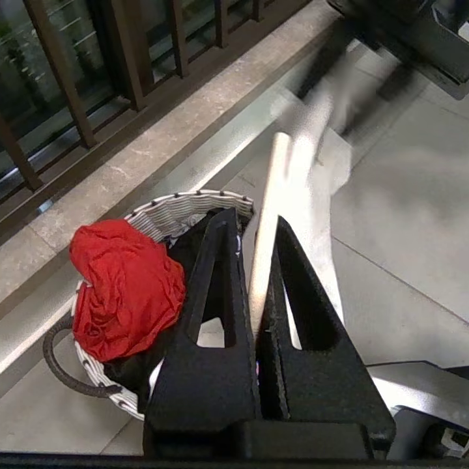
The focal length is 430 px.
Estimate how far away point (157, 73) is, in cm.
87.1
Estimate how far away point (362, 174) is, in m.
1.16
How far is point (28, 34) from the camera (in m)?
0.63
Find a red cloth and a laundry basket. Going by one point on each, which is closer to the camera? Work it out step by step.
Red cloth: at (129, 303), depth ≈ 60.9 cm
Laundry basket: at (164, 219), depth ≈ 76.4 cm
Depths: 60.9 < 76.4
Closer: red cloth
